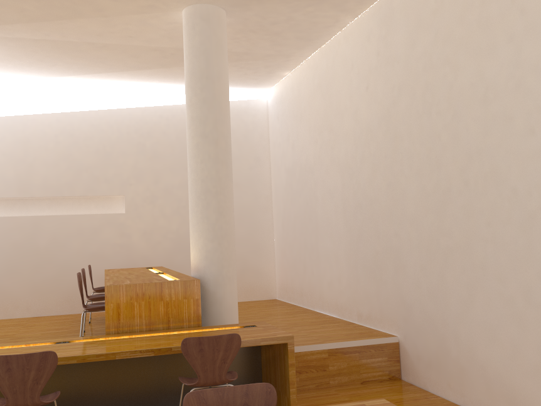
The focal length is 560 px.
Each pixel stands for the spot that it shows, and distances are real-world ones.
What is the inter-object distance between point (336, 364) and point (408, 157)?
74.2 inches

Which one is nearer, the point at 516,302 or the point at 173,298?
the point at 516,302

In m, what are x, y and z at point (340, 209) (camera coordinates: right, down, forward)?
(0.77, 0.07, 6.19)

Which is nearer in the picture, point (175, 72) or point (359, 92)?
point (359, 92)

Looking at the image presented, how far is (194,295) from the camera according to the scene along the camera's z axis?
4.56 m

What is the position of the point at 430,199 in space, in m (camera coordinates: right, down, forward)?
(1.28, -0.03, 4.50)

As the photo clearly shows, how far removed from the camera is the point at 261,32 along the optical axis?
19.7ft

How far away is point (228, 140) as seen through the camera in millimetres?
5261

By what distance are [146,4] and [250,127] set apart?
3.60 metres

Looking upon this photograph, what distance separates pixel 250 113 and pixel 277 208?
5.07ft

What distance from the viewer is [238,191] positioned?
27.9 feet

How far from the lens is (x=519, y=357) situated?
11.8 feet

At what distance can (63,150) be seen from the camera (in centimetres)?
781

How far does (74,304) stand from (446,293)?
534 centimetres

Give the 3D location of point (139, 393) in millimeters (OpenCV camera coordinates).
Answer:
(-1021, 1480, 4329)

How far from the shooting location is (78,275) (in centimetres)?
475

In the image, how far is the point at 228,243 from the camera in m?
5.14

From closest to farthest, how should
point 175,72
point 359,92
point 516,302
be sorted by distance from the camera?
point 516,302 < point 359,92 < point 175,72

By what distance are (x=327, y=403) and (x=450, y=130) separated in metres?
2.30

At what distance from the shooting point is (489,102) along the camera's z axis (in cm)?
379

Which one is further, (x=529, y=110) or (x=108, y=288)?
(x=108, y=288)

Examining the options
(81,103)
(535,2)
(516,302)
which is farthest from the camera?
(81,103)

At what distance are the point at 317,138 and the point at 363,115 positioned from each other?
4.04 ft
